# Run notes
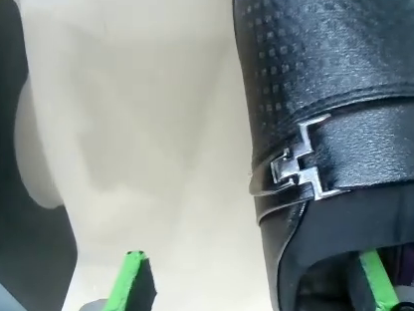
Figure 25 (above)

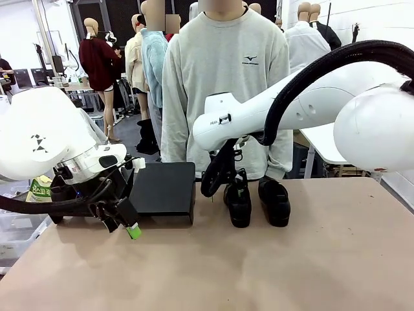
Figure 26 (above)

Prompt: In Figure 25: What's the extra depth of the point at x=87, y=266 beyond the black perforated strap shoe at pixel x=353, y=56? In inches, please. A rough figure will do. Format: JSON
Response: {"value_in": 5}

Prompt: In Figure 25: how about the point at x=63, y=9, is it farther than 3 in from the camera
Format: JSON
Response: {"value": true}

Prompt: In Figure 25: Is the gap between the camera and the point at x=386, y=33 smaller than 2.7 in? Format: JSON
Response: {"value": false}

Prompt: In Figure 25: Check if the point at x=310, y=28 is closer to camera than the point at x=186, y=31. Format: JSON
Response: {"value": true}

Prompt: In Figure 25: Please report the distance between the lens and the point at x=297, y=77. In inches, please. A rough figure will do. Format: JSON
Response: {"value_in": 4}

